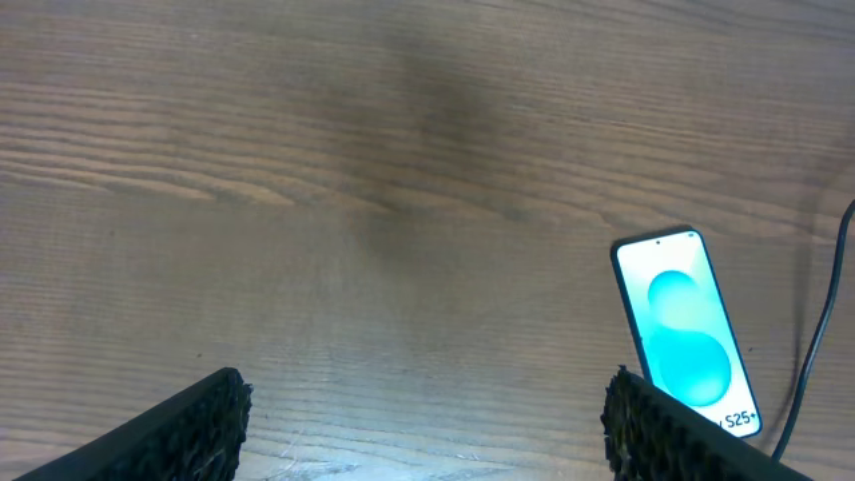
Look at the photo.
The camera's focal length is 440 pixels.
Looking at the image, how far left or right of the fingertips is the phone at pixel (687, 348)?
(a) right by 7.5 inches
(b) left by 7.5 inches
a
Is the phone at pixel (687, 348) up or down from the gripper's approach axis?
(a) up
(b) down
b
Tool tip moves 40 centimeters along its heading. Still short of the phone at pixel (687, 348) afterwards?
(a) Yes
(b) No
b
